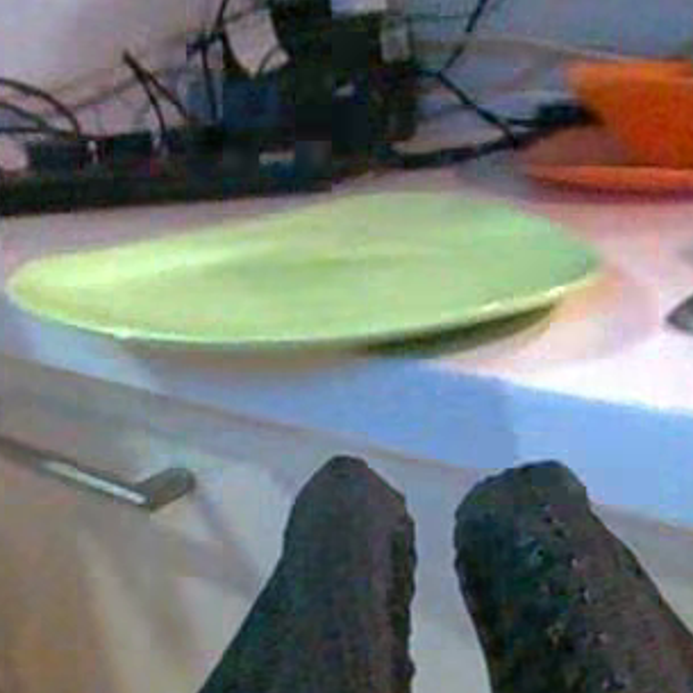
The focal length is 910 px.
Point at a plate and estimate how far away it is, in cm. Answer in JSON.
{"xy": [391, 264], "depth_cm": 40.9}
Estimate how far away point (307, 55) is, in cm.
80.3
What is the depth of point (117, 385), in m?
0.429
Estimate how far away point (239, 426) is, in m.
0.381
